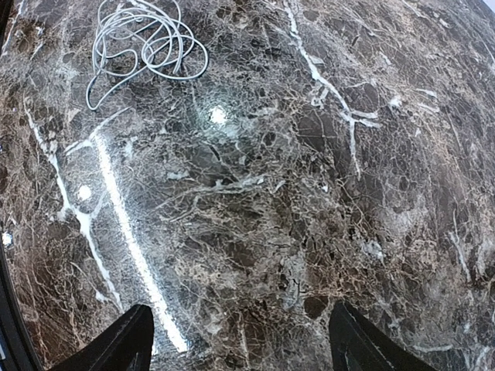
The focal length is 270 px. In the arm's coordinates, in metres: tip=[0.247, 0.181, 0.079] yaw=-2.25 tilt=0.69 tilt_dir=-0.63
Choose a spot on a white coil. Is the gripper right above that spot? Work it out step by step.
White coil: pixel (140, 22)
Where the gripper would land: (246, 292)
Offset right in the image: about -0.105 m
Offset up in the image: about 0.247 m
Image right, in the arm's axes = (cos(yaw), sin(yaw)) = (cos(-2.25), sin(-2.25)) = (-0.628, -0.778)
Image up, in the arm's axes = (-sin(yaw), cos(yaw)) = (0.778, -0.628)
Move = offset right * image right + offset up * image up = -0.105 * (-0.628, -0.778) + 0.247 * (0.778, -0.628) = (0.258, -0.073) m
Goal = tip + move = (0.247, 0.181) + (0.258, -0.073) = (0.505, 0.108) m
Length of the move = sqrt(0.258^2 + (-0.073)^2) = 0.268 m
Lined up (within 0.02 m)? 0.268 >= 0.02, so no
